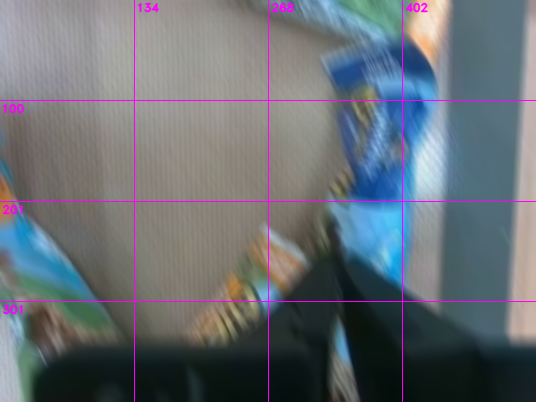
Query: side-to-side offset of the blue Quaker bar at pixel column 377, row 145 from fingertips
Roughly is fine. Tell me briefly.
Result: Around 0.01 m to the right.
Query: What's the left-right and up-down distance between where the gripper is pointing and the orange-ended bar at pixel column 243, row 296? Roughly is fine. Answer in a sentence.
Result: Correction is 0.03 m to the left and 0.02 m down.
